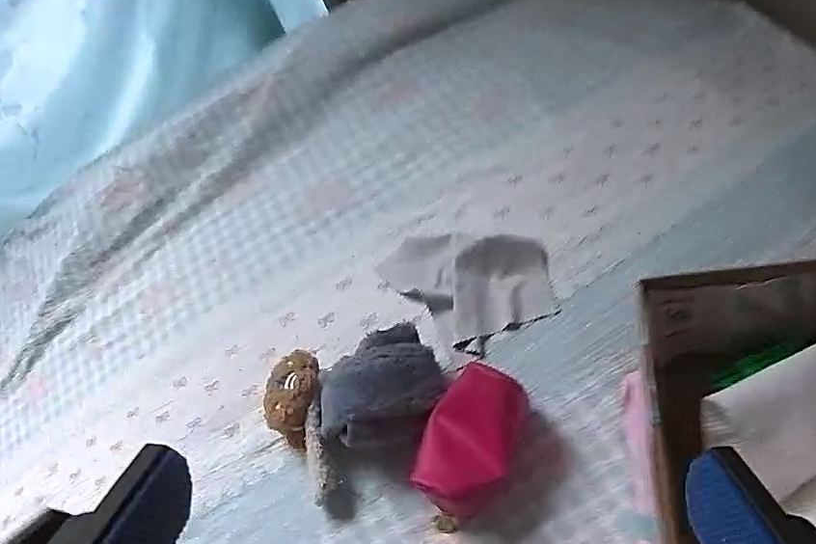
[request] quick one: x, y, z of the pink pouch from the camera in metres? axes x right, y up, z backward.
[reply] [0.029, -0.089, -0.381]
